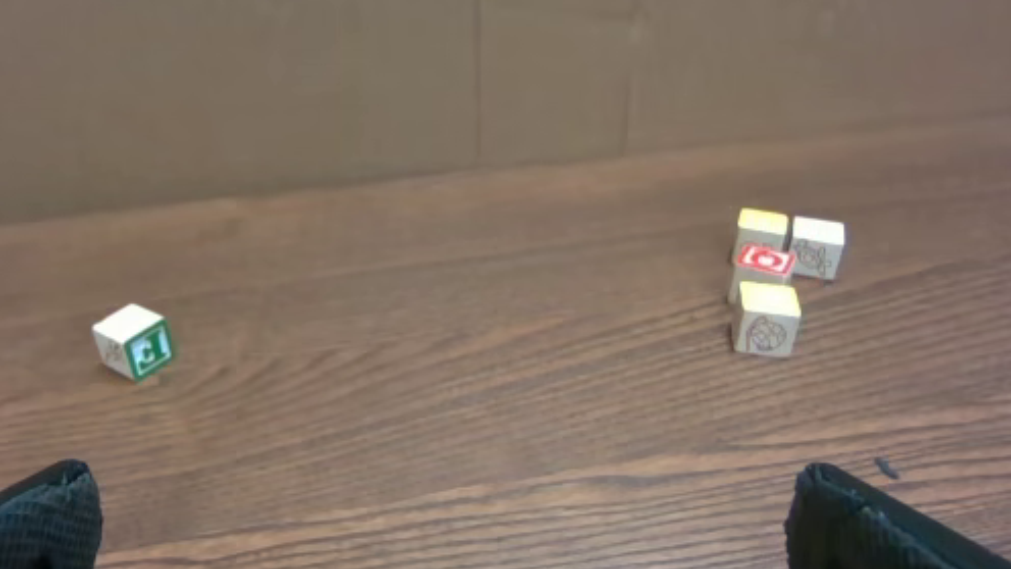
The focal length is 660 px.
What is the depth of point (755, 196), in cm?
55.0
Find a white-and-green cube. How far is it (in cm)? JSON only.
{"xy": [135, 343], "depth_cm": 37.0}
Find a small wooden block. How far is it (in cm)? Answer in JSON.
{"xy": [765, 323], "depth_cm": 36.4}
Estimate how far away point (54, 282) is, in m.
0.483
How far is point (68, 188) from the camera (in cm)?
59.1
